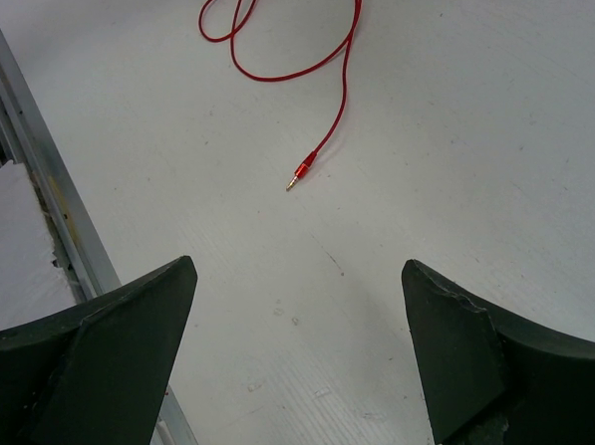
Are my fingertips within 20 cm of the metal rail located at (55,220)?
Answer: no
